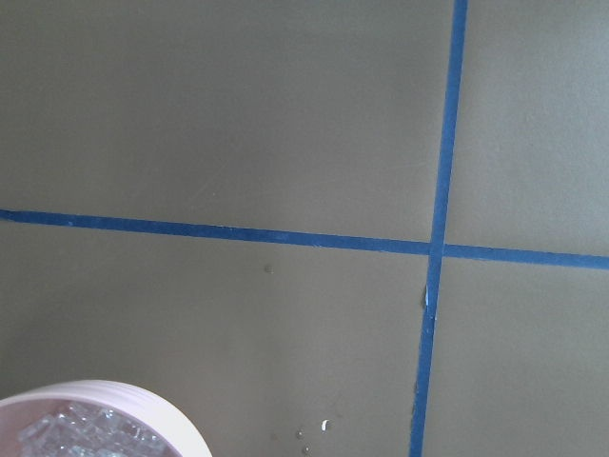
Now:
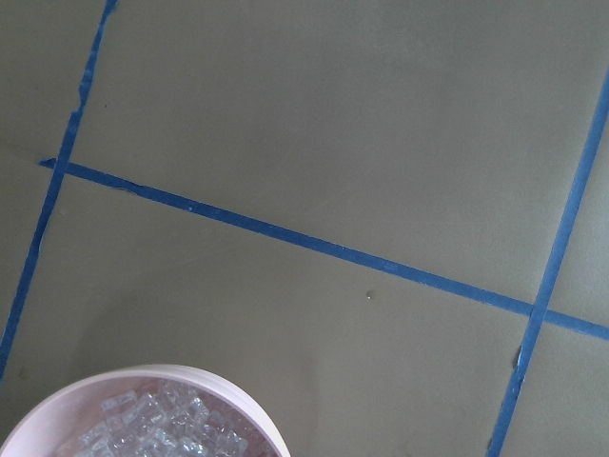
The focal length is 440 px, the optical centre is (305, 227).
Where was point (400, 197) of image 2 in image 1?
[275, 165]
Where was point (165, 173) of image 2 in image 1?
[36, 193]
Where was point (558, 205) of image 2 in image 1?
[433, 138]
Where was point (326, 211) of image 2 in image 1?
[206, 196]
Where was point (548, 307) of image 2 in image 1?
[445, 242]
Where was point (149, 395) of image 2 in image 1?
[62, 416]
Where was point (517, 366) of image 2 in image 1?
[426, 306]
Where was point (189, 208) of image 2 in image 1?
[69, 223]
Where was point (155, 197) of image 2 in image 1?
[33, 219]
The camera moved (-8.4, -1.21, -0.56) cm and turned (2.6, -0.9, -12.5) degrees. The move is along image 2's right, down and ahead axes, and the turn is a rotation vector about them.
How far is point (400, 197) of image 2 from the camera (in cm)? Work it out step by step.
Match in image 1: (275, 165)
Lens distortion: small
Without the rotation = (275, 165) rotated by (-2.6, 0.9, 12.5) degrees = (294, 181)
Shift in x = 294 - 400 = -106 px
Pixels from centre = 294 - 305 = -11 px
Depth = (focal length · move right - pixels from centre · move ahead) / shift = (440 · (-8.4) - (-11) · (-0.56)) / (-106) = (-3696 - 6.16) / (-106) = -3702.16 / (-106) = 34.9 cm
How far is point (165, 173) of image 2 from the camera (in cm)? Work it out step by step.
Match in image 1: (36, 193)
Lens distortion: small
Without the rotation = (36, 193) rotated by (-2.6, 0.9, 12.5) degrees = (58, 157)
Shift in x = 58 - 165 = -107 px
Pixels from centre = 58 - 305 = -247 px
Depth = (focal length · move right - pixels from centre · move ahead) / shift = (440 · (-8.4) - (-247) · (-0.56)) / (-107) = (-3696 - 138.32) / (-107) = -3834.32 / (-107) = 35.8 cm
